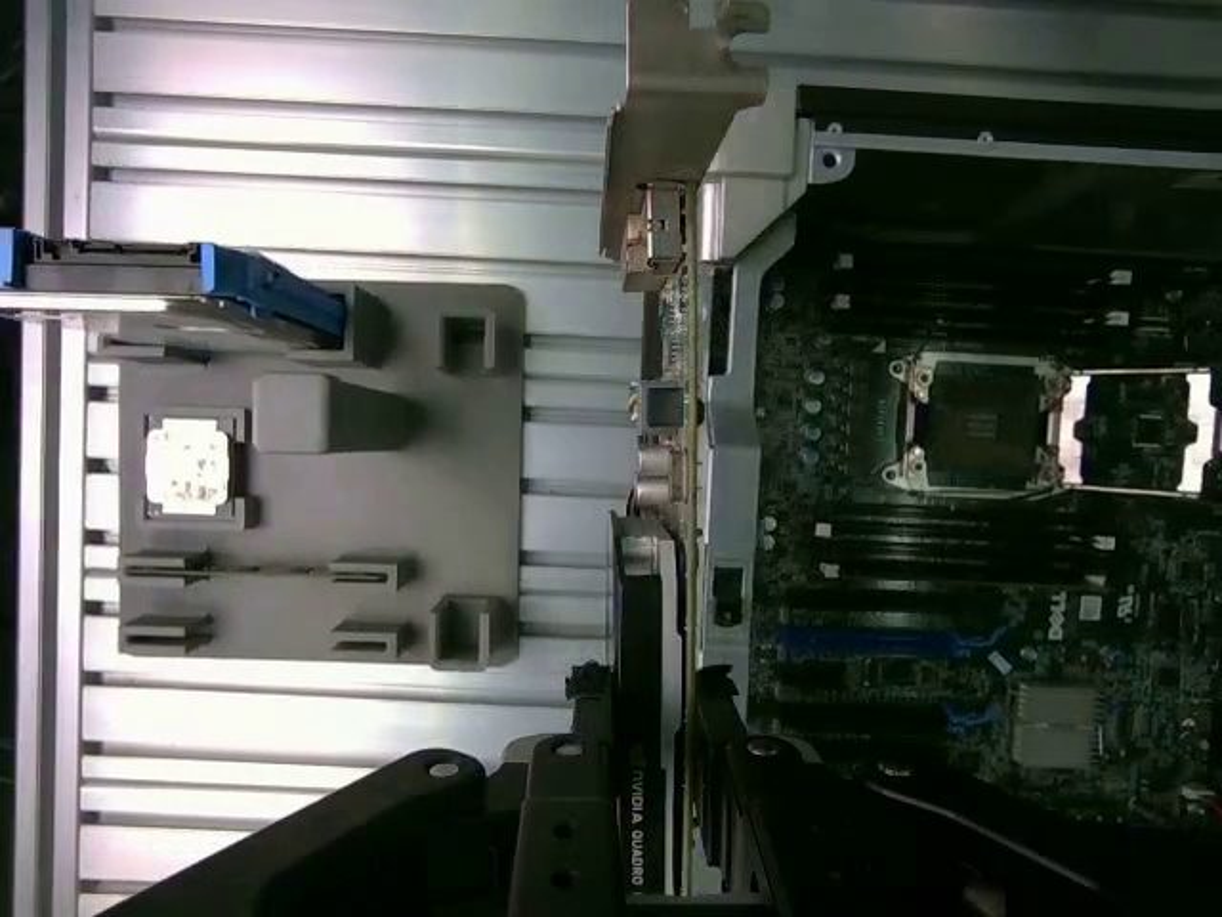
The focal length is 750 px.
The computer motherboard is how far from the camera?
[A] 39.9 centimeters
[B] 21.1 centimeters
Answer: A
